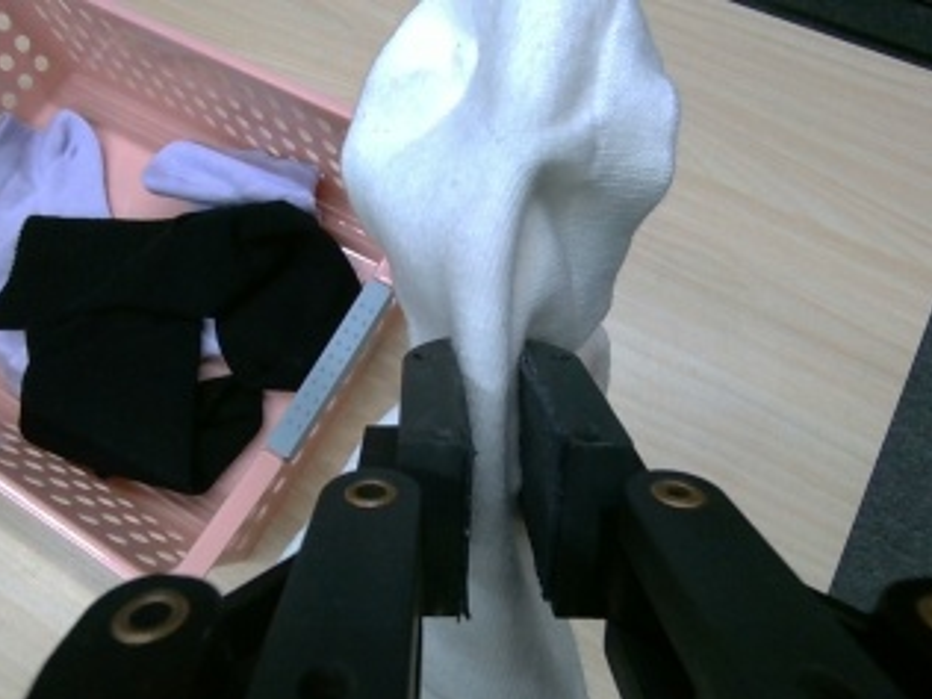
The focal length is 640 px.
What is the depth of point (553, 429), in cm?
7.9
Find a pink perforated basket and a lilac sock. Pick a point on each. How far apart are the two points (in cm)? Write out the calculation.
Pink perforated basket: pixel (33, 57), depth ≈ 37.8 cm
Lilac sock: pixel (193, 172), depth ≈ 34.7 cm
Difference across the image ≈ 13.2 cm
Depth difference = 37.8 - 34.7 = 3.1 cm
Distance = sqrt(difference across the image^2 + depth difference^2) = sqrt(13.2^2 + 3.1^2) = 13.6 cm
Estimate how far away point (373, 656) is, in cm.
5.0
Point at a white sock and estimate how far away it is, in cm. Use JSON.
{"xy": [514, 131], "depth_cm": 9.1}
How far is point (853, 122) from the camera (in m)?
0.358
